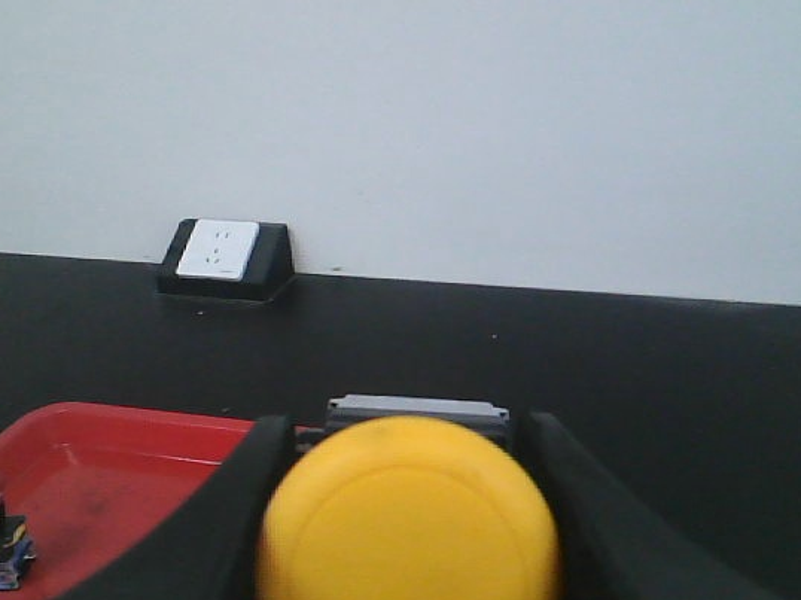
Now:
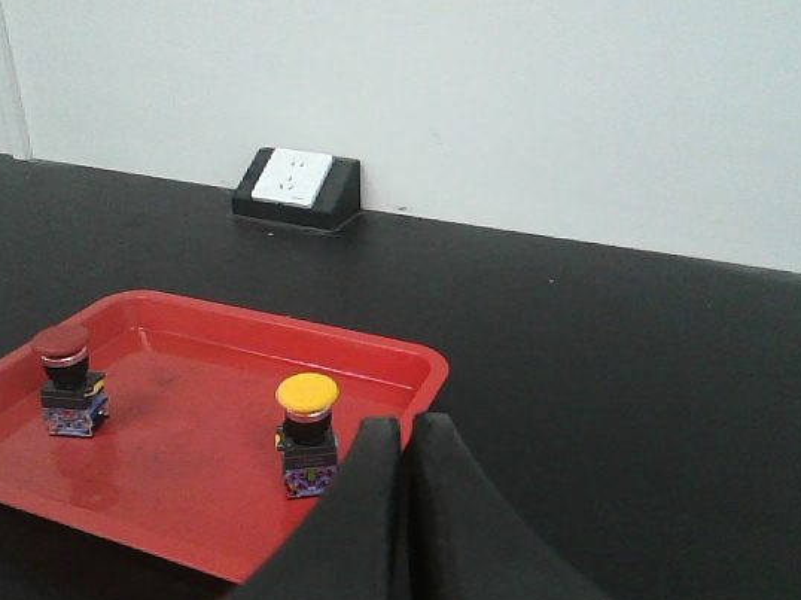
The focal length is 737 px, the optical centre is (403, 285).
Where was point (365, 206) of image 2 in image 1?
[298, 269]
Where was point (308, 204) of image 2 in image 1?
[237, 277]
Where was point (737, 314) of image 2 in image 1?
[679, 355]
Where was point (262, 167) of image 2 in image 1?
[186, 241]
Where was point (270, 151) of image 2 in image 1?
[192, 222]
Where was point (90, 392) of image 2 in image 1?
[10, 541]
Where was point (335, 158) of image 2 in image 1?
[261, 225]
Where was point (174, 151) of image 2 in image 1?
[92, 229]
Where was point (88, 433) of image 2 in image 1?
[14, 585]
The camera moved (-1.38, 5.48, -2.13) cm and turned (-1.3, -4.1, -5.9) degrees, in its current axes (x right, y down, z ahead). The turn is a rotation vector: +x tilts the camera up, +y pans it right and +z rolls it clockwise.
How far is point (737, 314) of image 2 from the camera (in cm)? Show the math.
Same point in image 1: (679, 355)
Lens distortion: small
Corrected for the turn = (679, 355) rotated by (1.3, 4.1, 5.9) degrees = (732, 372)
Shift in y = 372 - 314 = 58 px
Pixels from centre = 372 - 285 = 87 px
Depth = (focal length * move down - pixels from centre * move ahead) / shift = (737 * 5.48 - 87 * (-2.13)) / 58 = (4038.76 - (-185.31)) / 58 = 4224.07 / 58 = 72.8 cm
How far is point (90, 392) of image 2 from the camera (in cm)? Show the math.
Same point in image 1: (10, 541)
Lens distortion: small
Corrected for the turn = (10, 541) rotated by (1.3, 4.1, 5.9) degrees = (56, 477)
Shift in y = 477 - 392 = 85 px
Pixels from centre = 477 - 285 = 192 px
Depth = (focal length * move down - pixels from centre * move ahead) / shift = (737 * 5.48 - 192 * (-2.13)) / 85 = (4038.76 - (-408.96)) / 85 = 4447.72 / 85 = 52.3 cm
